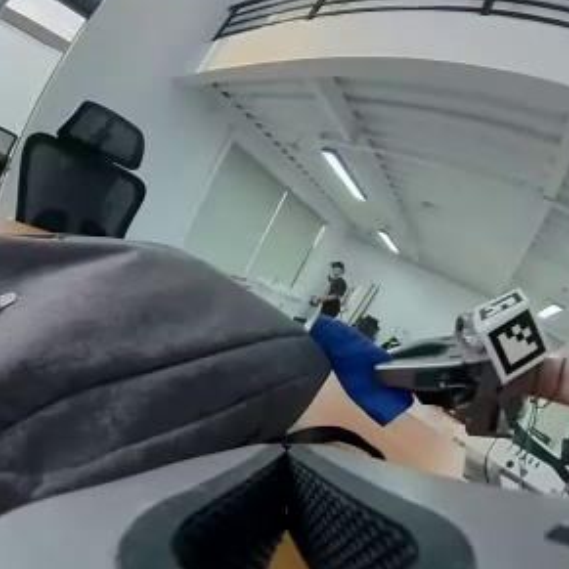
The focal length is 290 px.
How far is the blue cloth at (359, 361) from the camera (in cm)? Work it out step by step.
Real span ≈ 14.6 cm
Edge pixels: (331, 319), (396, 416)
Span in pixels = √((396 - 331)² + (416 - 319)²) = 117 px
Distance = focal length · real span / span in pixels = 290 · 14.6 / 117 = 36.2 cm
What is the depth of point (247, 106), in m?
3.498
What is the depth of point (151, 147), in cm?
319.7
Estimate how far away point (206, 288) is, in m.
0.271
